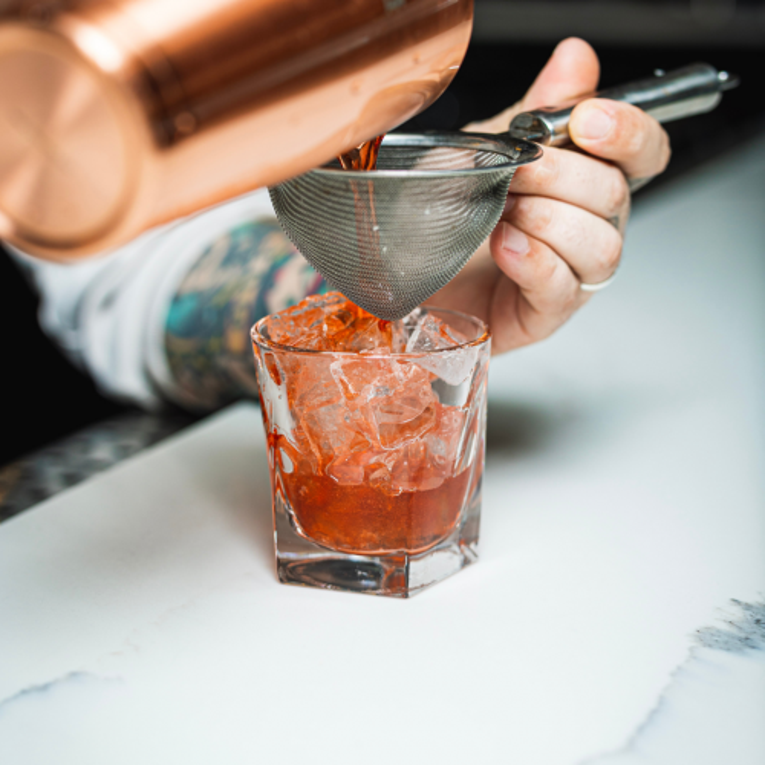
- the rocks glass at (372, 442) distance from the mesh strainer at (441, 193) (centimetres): 9
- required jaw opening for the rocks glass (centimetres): 8
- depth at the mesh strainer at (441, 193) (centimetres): 44
